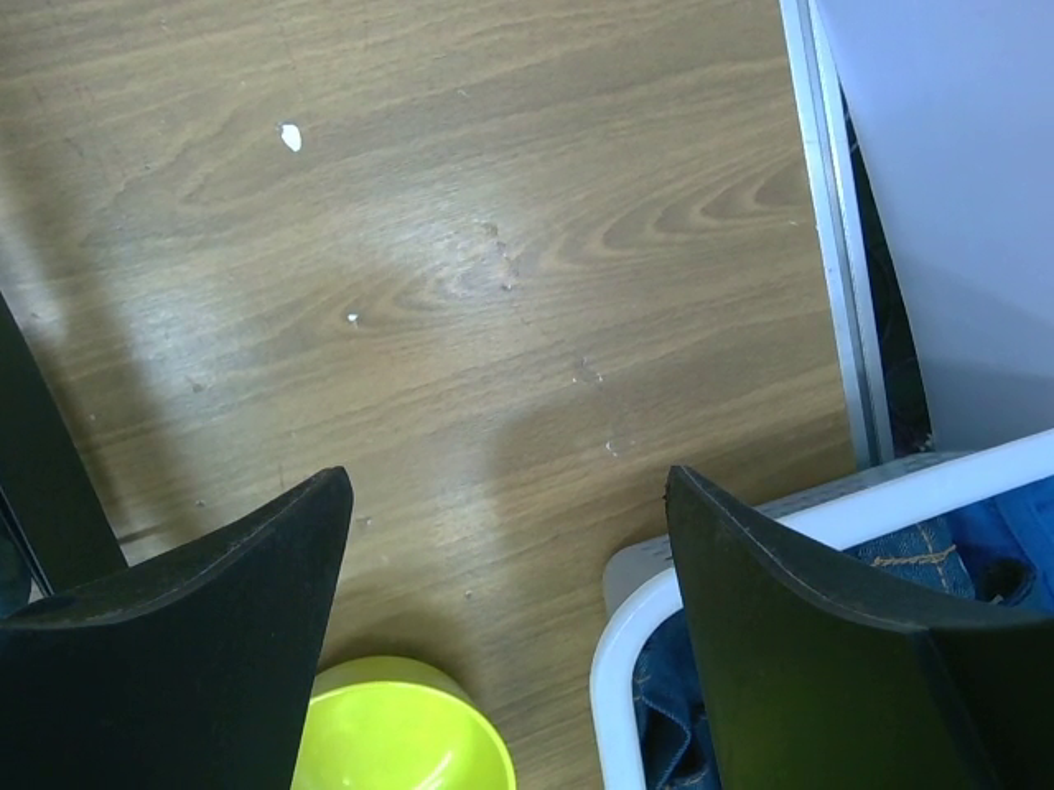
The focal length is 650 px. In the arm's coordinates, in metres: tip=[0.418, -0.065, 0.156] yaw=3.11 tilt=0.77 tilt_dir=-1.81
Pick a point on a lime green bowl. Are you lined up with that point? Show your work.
Lime green bowl: at (392, 724)
Spot straight below the gripper: (452, 406)
Gap right in the picture ≈ -0.031 m
Gap up in the picture ≈ -0.145 m
Picture right, in the arm's axes = (cos(yaw), sin(yaw)) = (cos(3.11), sin(3.11)) = (-1.000, 0.032)
Picture up, in the arm's axes = (-sin(yaw), cos(yaw)) = (-0.032, -1.000)
Move = gap right × picture right + gap up × picture up = -0.031 × (-1.000, 0.032) + (-0.145) × (-0.032, -1.000) = (0.036, 0.144) m
Target = tip + move = (0.418, -0.065) + (0.036, 0.144) = (0.454, 0.079) m
Length of the move = √(0.036² + 0.144²) = 0.148 m
Lined up (within 0.02 m)? 0.148 ≥ 0.02, so no
